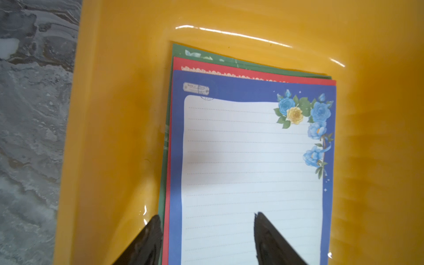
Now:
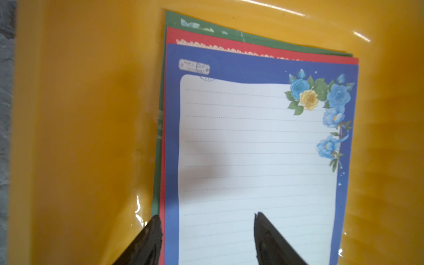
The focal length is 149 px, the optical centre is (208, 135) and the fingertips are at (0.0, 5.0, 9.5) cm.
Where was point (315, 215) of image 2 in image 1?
[305, 218]
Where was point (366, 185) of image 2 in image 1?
[349, 190]
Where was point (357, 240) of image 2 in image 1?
[344, 242]
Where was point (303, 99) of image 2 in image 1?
[289, 115]
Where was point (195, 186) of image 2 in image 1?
[196, 191]
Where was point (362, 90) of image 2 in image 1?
[340, 107]
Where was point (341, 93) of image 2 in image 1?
[322, 109]
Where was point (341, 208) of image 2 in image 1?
[328, 212]
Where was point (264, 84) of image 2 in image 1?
[255, 102]
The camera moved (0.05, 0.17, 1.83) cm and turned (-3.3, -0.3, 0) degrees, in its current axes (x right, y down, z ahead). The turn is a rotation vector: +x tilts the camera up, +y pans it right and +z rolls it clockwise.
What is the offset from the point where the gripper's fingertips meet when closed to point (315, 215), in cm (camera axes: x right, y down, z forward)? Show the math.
Match in image 1: (305, 218)
Lens distortion: small
Corrected for the turn = (305, 218) rotated by (3.3, 0.3, 0) degrees = (303, 207)
Parallax in x = 303 - 315 = -12 px
Pixels from centre = 303 - 208 = 95 px
Depth = (focal length * move right - pixels from centre * move ahead) / parallax = (149 * 0.05 - 95 * 1.83) / (-12) = (7.45 - 173.85) / (-12) = -166.4 / (-12) = 13.9 cm
Right of the camera ≈ 10.1 cm
Down from the camera ≈ 7.0 cm
From the fingertips = (right, down, depth) - fingertips = (10.1, 7.0, 13.9) - (0.0, 5.0, 9.5) = (10.1, 2.0, 4.4) cm
Would the fingertips close on that exact spot? no
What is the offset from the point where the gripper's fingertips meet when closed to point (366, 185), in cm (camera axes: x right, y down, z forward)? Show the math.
Match in image 1: (349, 190)
Lens distortion: small
Corrected for the turn = (349, 190) rotated by (3.3, 0.3, 0) degrees = (348, 181)
Parallax in x = 348 - 366 = -18 px
Pixels from centre = 348 - 208 = 140 px
Depth = (focal length * move right - pixels from centre * move ahead) / parallax = (149 * 0.05 - 140 * 1.83) / (-18) = (7.45 - 256.2) / (-18) = -248.75 / (-18) = 13.8 cm
Right of the camera ≈ 14.8 cm
Down from the camera ≈ 4.3 cm
From the fingertips = (right, down, depth) - fingertips = (14.8, 4.3, 13.8) - (0.0, 5.0, 9.5) = (14.8, -0.7, 4.3) cm
Would the fingertips close on that exact spot? no
